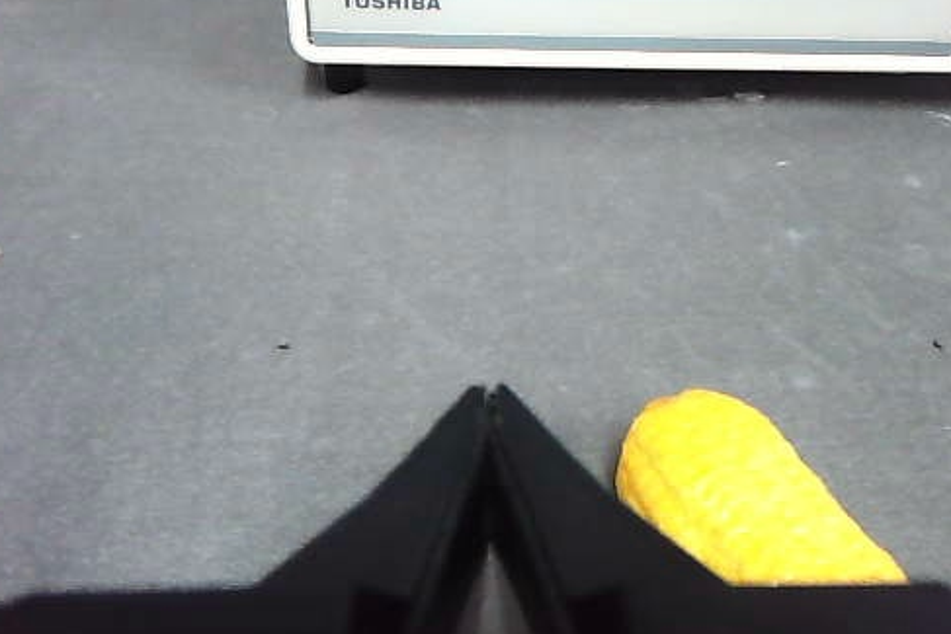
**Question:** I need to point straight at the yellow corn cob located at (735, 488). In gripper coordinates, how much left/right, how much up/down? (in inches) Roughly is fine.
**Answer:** Go 2 inches right and 2 inches down.

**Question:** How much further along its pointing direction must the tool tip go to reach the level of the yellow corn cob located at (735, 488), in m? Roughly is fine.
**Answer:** Roughly 0.07 metres.

